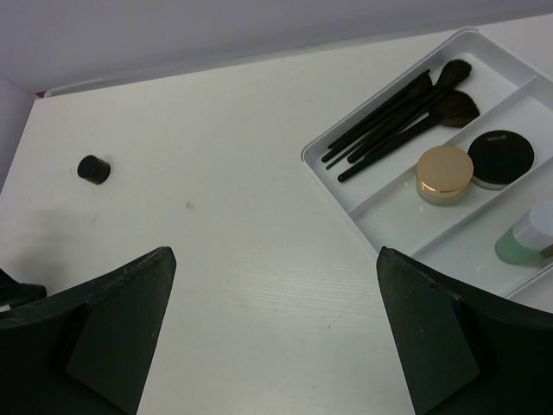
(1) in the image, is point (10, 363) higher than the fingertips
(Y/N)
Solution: N
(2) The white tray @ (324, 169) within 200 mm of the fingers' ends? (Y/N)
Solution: N
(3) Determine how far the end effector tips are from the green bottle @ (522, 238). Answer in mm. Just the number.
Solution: 248
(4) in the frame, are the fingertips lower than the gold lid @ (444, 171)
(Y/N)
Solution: Y
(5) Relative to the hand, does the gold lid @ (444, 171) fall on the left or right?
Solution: right
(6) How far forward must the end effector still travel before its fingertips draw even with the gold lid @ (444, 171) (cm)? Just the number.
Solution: 18.3
